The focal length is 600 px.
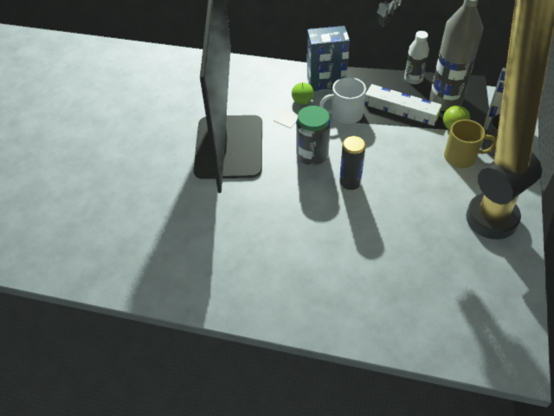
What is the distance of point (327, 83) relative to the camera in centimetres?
164.4

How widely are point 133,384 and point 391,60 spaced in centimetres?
140.0

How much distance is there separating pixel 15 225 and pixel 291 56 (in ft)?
3.914

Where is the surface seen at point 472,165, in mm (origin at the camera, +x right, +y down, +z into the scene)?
(480, -105, 1469)

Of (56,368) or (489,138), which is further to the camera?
(56,368)

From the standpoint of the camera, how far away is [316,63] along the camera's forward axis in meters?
1.587

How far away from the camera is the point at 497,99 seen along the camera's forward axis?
1.444 metres

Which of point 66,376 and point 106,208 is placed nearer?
point 106,208

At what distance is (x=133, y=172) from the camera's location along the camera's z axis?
148.6cm

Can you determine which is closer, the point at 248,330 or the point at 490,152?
the point at 248,330

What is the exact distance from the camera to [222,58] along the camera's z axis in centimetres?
135.6

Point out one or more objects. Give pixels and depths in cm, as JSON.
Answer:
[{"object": "tile", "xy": [286, 118], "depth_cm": 159.1}, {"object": "monitor", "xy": [215, 98], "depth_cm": 119.9}, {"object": "box", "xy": [326, 56], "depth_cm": 157.3}, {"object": "can", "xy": [351, 163], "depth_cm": 135.4}]

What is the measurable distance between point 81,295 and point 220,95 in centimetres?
51.9

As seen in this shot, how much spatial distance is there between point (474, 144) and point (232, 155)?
23.04 inches

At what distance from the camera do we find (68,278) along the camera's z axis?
1296 millimetres

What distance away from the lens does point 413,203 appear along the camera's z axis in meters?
1.401

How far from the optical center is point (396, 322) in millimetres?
1208

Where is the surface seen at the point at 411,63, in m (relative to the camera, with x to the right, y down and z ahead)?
(0.365, -0.391, 1.622)
